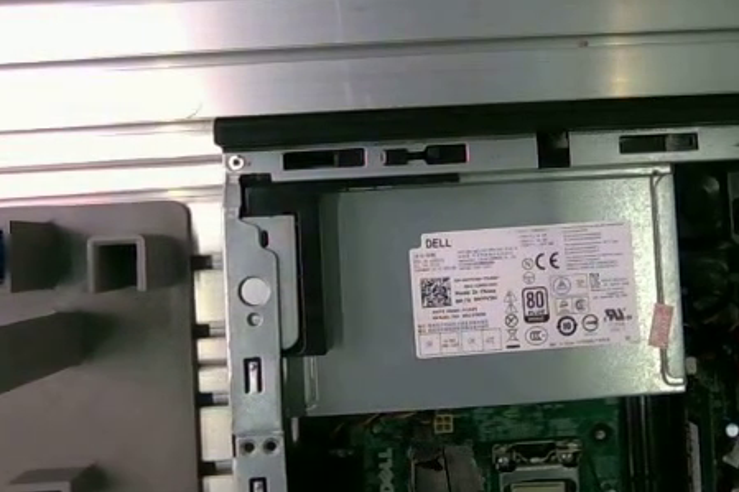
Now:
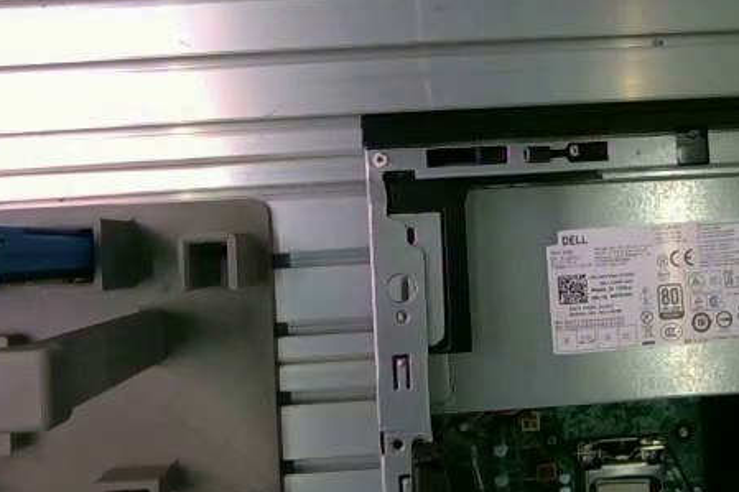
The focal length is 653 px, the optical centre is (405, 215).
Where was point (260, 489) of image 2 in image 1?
[178, 491]
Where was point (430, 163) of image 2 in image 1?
[286, 166]
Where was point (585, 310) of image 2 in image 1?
[448, 313]
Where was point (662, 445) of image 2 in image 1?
[578, 447]
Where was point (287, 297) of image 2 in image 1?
[205, 298]
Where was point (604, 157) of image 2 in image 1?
[463, 159]
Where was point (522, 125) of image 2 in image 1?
[380, 128]
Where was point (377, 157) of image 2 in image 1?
[233, 160]
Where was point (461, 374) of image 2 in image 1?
[324, 377]
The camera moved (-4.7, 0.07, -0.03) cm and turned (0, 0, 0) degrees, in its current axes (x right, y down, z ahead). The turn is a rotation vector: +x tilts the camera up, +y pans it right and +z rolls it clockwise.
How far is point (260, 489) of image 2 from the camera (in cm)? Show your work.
Match in image 1: (178, 491)
Lens distortion: small
With the camera's turn undone = (178, 491) rotated by (0, 0, 0) degrees = (178, 491)
Parallax in x = 178 - 260 = -82 px
Pixels from centre = 178 - 405 = -227 px
Depth = (focal length * move right - pixels from centre * move ahead) / parallax = (653 * (-4.7) - (-227) * (-0.03)) / (-82) = (-3069.1 - 6.81) / (-82) = -3075.91 / (-82) = 37.5 cm
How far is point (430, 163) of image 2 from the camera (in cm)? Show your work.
Match in image 1: (286, 166)
Lens distortion: small
With the camera's turn undone = (286, 166) rotated by (0, 0, 0) degrees = (286, 166)
Parallax in x = 286 - 430 = -144 px
Pixels from centre = 286 - 405 = -119 px
Depth = (focal length * move right - pixels from centre * move ahead) / parallax = (653 * (-4.7) - (-119) * (-0.03)) / (-144) = (-3069.1 - 3.57) / (-144) = -3072.67 / (-144) = 21.3 cm
